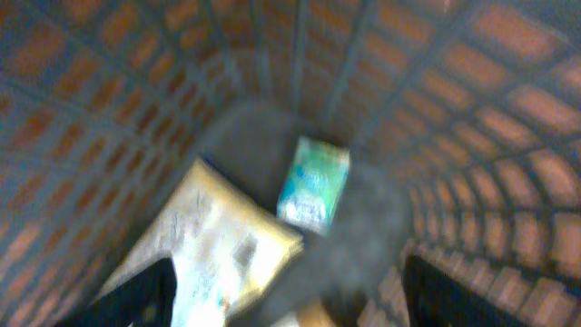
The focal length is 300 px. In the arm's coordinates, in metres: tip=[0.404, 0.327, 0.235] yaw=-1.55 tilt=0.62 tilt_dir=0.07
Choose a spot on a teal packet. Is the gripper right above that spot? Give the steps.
Teal packet: at (320, 167)
Going straight down, the gripper lands at: (297, 230)
Error right in the picture ≈ 0.022 m
Error up in the picture ≈ 0.063 m
Picture right, in the arm's axes = (cos(yaw), sin(yaw)) = (cos(-1.55), sin(-1.55)) = (0.021, -1.000)
Picture up, in the arm's axes = (-sin(yaw), cos(yaw)) = (1.000, 0.021)
Move = error right · picture right + error up · picture up = 0.022 · (0.021, -1.000) + 0.063 · (1.000, 0.021) = (0.063, -0.021) m
Goal = tip + move = (0.404, 0.327) + (0.063, -0.021) = (0.467, 0.306) m
Distance to move = √(0.063² + (-0.021)²) = 0.066 m
Lined up (within 0.02 m)? 0.066 ≥ 0.02, so no
